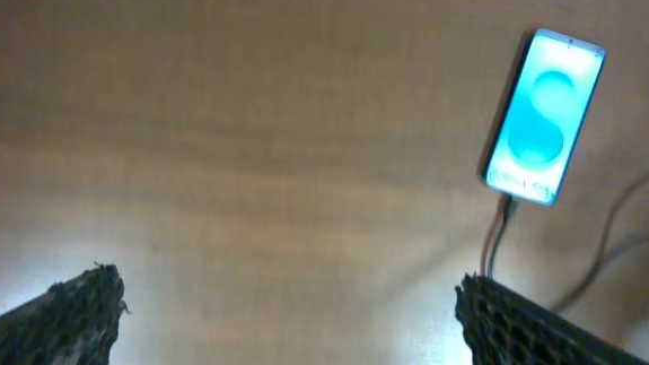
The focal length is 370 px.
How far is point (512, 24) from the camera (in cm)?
36.5
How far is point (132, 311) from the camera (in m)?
0.368
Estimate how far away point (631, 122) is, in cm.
37.0
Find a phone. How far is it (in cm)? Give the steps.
Position in the image: (557, 78)
Edge pixels: (515, 196), (571, 37)
Size in the image = √((571 - 515)² + (196 - 37)²) = 169 px
Real size ≈ 17.0 cm
Depth = focal length × real size / size in the image = 370 × 17.0 / 169 = 37.2 cm
